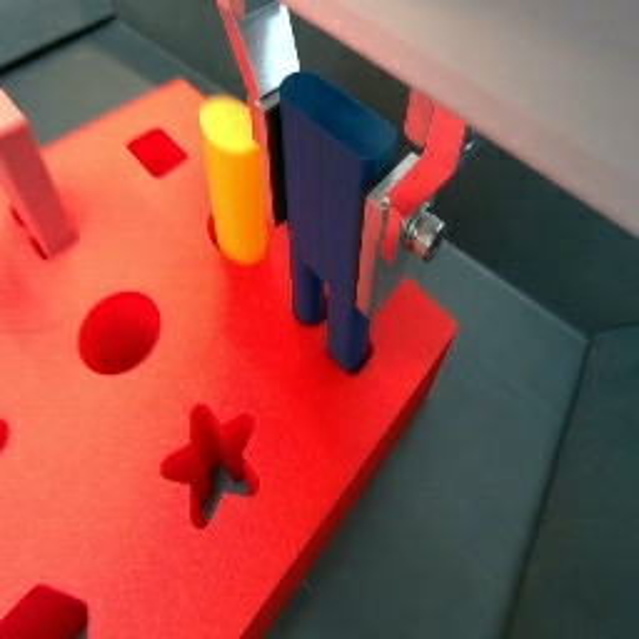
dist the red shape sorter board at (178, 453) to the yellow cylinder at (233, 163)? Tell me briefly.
About 9.1 cm, straight-line.
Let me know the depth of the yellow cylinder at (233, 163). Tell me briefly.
About 16.2 cm from the camera.
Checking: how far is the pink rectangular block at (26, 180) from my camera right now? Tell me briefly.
It's about 17.0 cm away.
